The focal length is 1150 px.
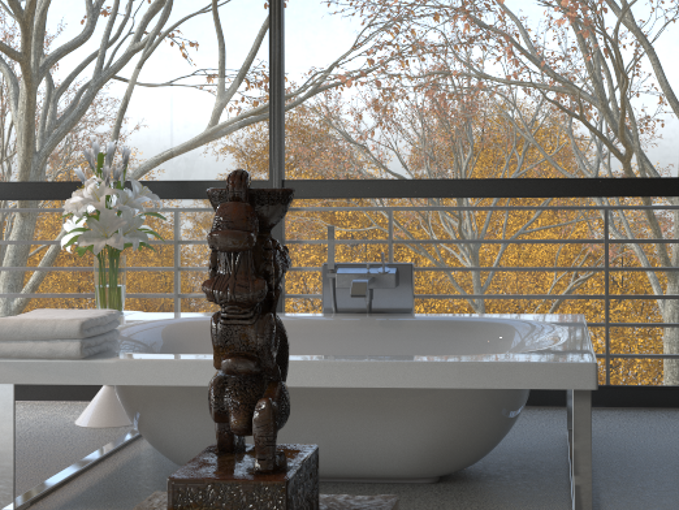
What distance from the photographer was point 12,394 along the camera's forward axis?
3880 millimetres

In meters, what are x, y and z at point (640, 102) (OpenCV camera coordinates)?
(1.89, -0.95, 7.07)

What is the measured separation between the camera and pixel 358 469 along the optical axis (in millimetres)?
4081

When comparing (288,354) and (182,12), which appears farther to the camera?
(182,12)

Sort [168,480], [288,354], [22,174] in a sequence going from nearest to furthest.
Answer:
1. [168,480]
2. [288,354]
3. [22,174]

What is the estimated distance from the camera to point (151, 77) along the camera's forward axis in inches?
304

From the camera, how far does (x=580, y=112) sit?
641 inches

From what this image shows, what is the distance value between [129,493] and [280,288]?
3039mm

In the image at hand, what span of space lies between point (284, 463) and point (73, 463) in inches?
140

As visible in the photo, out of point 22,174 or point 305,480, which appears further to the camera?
point 22,174

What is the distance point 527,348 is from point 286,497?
3.40 metres

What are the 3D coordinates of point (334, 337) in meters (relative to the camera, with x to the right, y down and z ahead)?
(-0.02, 0.34, 4.83)

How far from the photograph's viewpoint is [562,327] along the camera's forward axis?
4409 millimetres

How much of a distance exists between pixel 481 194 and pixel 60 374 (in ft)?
7.71

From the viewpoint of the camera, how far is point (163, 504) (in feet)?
4.45

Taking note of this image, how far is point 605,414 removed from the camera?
17.2ft

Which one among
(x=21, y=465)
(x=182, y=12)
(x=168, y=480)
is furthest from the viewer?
(x=182, y=12)

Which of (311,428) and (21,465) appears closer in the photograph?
(311,428)

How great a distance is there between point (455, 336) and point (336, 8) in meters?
3.39

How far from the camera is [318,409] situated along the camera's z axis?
395cm

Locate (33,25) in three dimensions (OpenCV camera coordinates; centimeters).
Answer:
(-475, -358, 1821)

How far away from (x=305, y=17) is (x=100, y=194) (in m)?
2.74

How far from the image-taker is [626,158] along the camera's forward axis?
1727 cm
